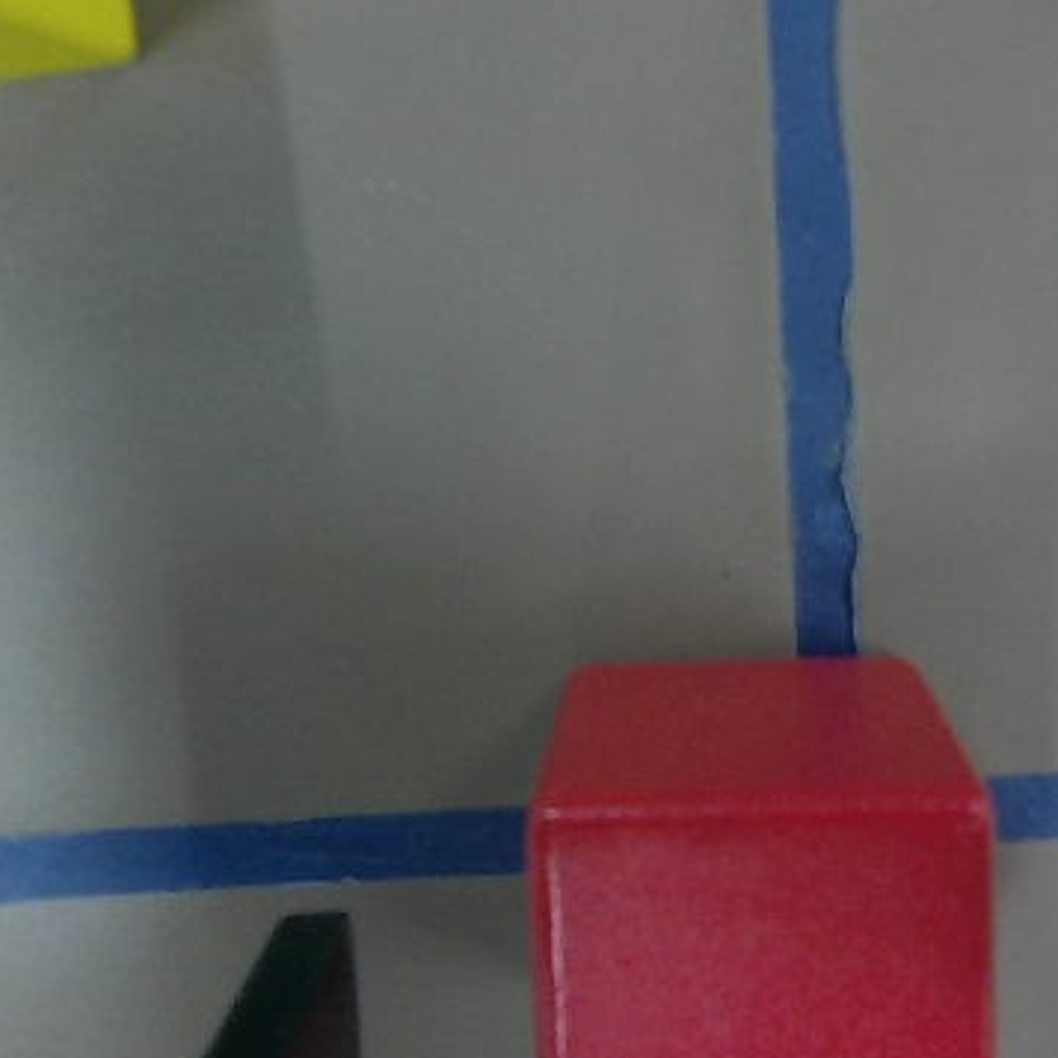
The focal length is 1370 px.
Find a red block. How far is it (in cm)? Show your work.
Position in the image: (763, 837)
Endpoints: (534, 903), (991, 903)
Size in the image = 991 − 534 = 457 px
Real size ≈ 4.8 cm
Distance = focal length × real size ÷ size in the image = 1370 × 4.8 ÷ 457 = 14.4 cm
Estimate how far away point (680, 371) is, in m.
0.185
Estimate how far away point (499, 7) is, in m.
0.177
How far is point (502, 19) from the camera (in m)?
0.177
